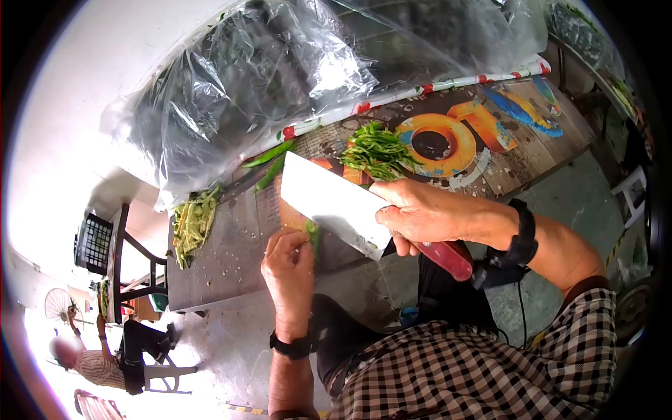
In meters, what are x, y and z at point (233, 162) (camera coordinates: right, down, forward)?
(-0.210, -0.113, 0.401)

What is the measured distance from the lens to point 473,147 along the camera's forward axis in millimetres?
299

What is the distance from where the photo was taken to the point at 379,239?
0.851 ft

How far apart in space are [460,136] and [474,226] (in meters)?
0.23

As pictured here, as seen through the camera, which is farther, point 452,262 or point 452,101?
point 452,101

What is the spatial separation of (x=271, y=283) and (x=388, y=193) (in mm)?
177

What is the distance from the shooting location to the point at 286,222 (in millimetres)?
356

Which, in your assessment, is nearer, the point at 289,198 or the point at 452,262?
the point at 452,262

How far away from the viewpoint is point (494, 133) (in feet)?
0.96

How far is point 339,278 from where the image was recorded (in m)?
1.04

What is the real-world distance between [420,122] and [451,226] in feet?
0.85

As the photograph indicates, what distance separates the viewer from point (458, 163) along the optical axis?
0.976ft

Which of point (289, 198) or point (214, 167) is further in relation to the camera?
point (214, 167)

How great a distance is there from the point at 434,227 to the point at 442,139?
223 mm

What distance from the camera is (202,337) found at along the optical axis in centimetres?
114.2

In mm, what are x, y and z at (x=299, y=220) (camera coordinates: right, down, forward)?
(-58, 7, 350)

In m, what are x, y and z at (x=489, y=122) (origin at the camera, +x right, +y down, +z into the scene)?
(0.294, -0.178, 0.301)

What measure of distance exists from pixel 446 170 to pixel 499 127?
16.8cm

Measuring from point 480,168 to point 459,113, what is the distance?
5.15 inches

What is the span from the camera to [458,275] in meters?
0.21

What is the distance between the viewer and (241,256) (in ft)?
1.19

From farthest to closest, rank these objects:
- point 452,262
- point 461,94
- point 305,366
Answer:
point 461,94, point 305,366, point 452,262

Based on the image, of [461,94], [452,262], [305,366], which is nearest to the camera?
[452,262]
